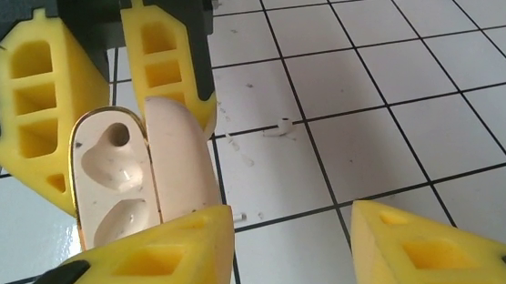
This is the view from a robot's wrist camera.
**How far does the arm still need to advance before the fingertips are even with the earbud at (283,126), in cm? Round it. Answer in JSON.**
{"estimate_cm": 26}

